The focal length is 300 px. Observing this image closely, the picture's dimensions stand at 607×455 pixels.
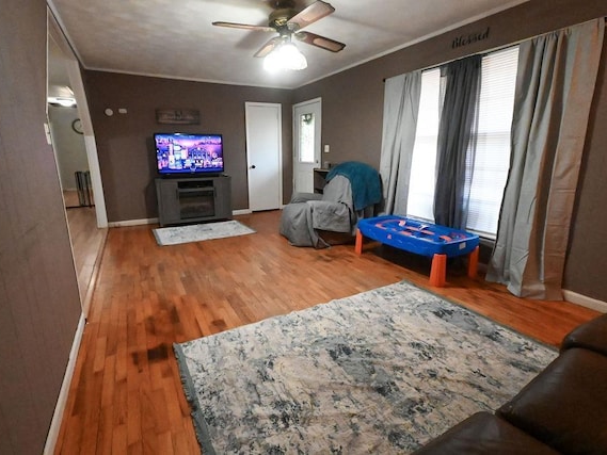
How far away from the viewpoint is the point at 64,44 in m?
3.04

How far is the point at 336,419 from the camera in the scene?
56.9 inches

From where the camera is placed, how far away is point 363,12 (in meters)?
2.79

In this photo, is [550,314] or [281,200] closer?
[550,314]

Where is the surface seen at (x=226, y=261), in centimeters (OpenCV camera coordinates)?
(-90, 39, 349)

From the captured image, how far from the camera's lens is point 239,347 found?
76.6 inches

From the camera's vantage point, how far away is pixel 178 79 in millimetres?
5069

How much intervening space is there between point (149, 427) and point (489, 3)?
12.9 feet

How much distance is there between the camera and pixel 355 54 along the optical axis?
4.08 m

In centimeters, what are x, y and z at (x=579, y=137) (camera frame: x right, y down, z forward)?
(209, -68, 241)

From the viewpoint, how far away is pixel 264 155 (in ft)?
20.0

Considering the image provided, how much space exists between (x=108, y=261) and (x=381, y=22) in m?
3.93

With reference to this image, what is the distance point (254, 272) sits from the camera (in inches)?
126

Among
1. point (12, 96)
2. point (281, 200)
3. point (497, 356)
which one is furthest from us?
point (281, 200)

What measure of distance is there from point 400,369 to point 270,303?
1.16 metres

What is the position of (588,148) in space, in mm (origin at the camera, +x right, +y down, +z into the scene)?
(2171, -604, 2423)

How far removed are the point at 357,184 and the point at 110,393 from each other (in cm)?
335

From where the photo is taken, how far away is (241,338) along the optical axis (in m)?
2.04

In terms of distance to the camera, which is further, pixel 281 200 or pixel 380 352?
pixel 281 200

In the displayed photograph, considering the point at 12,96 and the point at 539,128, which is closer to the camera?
the point at 12,96

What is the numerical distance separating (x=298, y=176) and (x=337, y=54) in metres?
2.59

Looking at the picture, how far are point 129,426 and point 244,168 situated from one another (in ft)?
16.5

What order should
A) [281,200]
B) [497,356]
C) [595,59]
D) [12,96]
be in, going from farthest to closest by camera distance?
[281,200]
[595,59]
[497,356]
[12,96]
